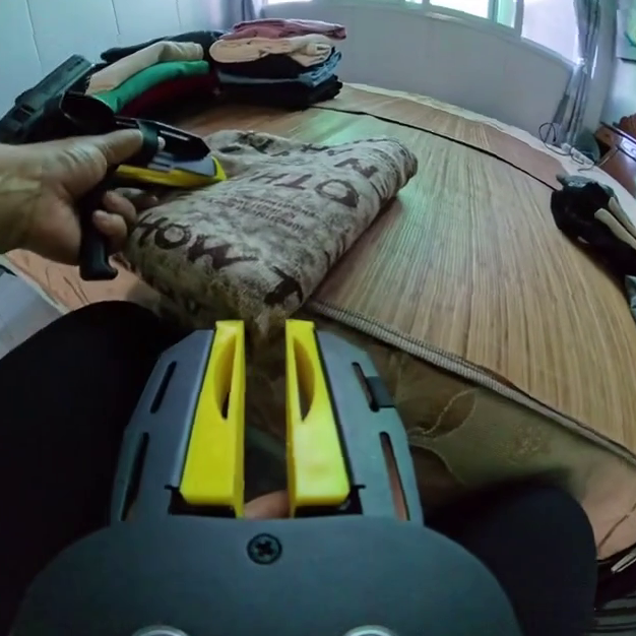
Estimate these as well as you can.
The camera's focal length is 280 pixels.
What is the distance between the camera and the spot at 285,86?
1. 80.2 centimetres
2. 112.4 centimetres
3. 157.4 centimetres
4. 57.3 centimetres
1.
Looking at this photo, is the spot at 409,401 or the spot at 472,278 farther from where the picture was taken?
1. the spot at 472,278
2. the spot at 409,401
1.
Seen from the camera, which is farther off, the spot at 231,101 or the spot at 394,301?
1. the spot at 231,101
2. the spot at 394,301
1.
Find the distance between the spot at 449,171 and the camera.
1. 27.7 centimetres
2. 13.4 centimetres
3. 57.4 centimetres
3.
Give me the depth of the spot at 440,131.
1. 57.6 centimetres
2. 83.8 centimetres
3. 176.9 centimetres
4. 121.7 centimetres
2.
